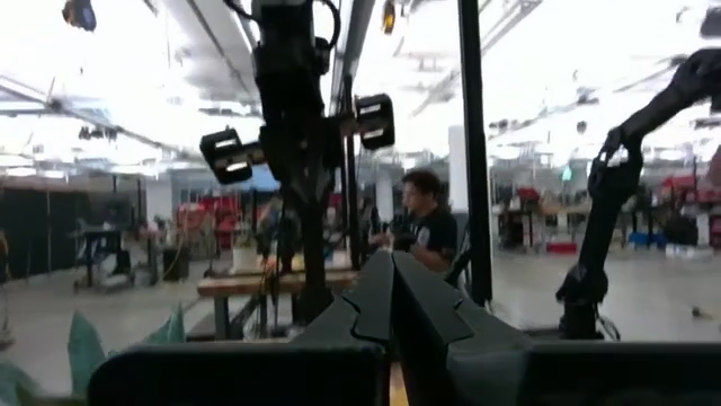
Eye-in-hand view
which is deeper the spot at pixel (127, 53) or the spot at pixel (268, 150)
the spot at pixel (127, 53)

what is distance between the spot at pixel (686, 264) and the spot at pixel (18, 285)
(in feet) No need to be exact.
29 feet

How far does the camera sit from the spot at pixel (686, 264) in feet? No need to be exact.
17 feet

